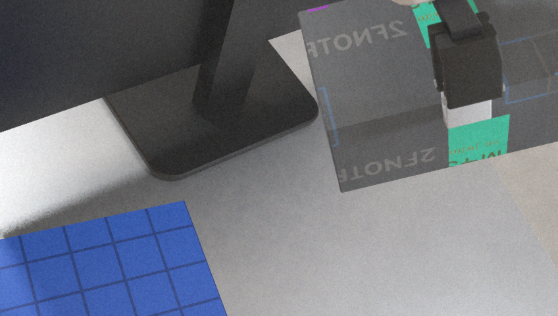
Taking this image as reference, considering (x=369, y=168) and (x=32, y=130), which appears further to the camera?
(x=32, y=130)

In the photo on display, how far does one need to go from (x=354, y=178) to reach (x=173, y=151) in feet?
1.296

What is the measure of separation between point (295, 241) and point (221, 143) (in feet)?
0.437

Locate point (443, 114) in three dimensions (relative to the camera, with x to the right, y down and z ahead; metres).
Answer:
(0.088, -0.024, 0.421)

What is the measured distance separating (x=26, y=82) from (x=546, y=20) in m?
0.441

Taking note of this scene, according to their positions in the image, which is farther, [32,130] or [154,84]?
[154,84]

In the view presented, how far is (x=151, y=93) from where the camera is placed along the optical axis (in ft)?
2.822

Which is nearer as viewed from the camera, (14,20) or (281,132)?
(14,20)

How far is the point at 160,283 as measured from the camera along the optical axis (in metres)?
0.743

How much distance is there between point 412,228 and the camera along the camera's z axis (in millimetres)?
853

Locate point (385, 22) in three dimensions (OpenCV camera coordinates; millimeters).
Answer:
(63, -79, 458)

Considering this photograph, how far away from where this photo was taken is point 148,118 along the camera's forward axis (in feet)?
2.756

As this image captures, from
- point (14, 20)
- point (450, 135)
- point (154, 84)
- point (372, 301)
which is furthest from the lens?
point (154, 84)

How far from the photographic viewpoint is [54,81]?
701 millimetres

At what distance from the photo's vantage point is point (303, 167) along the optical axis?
865mm

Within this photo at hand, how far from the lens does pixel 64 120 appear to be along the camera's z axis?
2.707 feet

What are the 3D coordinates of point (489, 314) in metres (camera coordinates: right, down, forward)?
(0.218, 0.162, 0.813)

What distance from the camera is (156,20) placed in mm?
717

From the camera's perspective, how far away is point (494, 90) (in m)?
0.384

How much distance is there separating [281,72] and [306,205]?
0.177m

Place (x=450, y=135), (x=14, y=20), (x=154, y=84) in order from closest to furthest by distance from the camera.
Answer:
(x=450, y=135)
(x=14, y=20)
(x=154, y=84)

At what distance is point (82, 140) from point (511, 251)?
0.481m

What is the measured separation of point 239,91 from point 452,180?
0.267m
